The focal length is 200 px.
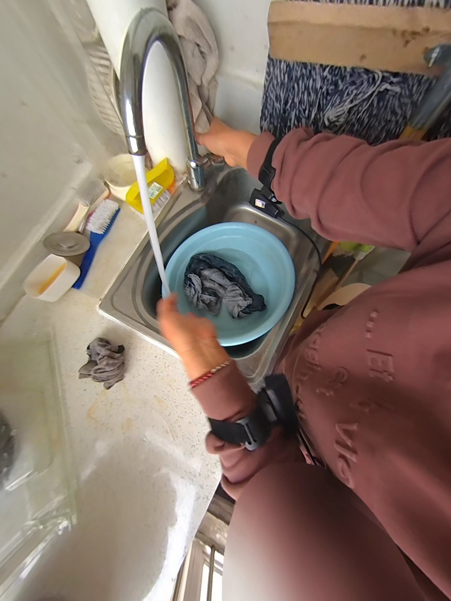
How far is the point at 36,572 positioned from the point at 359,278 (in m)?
1.452

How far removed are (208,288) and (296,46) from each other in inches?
19.02

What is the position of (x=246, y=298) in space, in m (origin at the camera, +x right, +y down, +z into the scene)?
(0.060, -0.006, 0.576)

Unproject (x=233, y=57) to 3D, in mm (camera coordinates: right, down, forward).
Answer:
(15, -483, 396)

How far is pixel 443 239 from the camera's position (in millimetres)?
178

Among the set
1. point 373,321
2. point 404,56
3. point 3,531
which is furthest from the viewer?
point 3,531

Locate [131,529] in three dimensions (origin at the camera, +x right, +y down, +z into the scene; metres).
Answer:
(-0.185, 0.448, 0.390)

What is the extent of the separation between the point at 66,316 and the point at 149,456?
363 millimetres

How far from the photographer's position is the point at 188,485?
40.4 cm

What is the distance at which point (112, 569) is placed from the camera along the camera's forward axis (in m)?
0.376

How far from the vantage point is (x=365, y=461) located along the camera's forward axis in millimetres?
154

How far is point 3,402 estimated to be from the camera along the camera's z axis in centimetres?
41.7

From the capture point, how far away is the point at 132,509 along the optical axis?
1.299 feet

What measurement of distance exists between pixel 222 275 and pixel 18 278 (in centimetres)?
48.7

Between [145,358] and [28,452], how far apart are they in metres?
0.295

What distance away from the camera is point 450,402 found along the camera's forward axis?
0.138 m

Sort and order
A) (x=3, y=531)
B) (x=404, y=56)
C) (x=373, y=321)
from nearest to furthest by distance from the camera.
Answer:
(x=373, y=321) < (x=404, y=56) < (x=3, y=531)

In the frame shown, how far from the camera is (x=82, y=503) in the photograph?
39.7 centimetres

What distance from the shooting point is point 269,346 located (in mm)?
464

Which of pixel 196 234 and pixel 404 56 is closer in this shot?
pixel 404 56

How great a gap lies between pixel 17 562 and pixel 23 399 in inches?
10.04

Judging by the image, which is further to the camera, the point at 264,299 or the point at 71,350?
the point at 264,299
